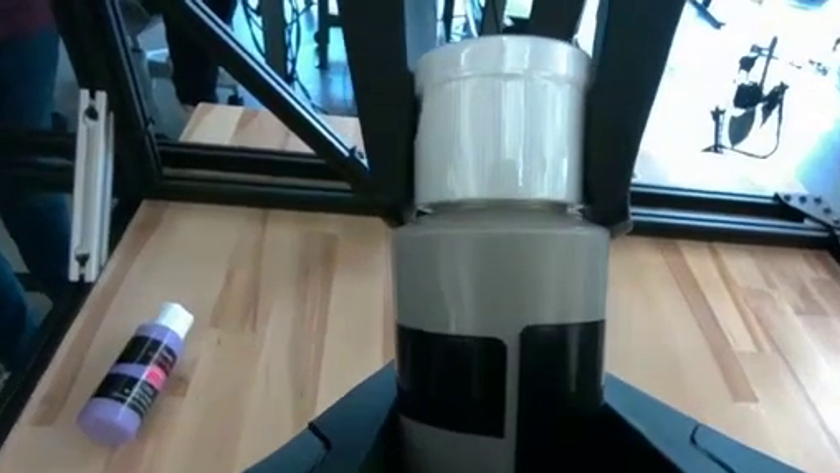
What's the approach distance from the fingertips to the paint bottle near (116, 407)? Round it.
about 7 inches
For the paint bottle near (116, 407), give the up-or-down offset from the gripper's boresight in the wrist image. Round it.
down 5 inches
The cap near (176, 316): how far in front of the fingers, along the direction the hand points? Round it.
about 10 inches
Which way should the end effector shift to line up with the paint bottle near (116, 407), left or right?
left
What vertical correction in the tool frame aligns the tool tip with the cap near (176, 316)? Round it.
down 4 inches
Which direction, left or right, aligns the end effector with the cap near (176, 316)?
left
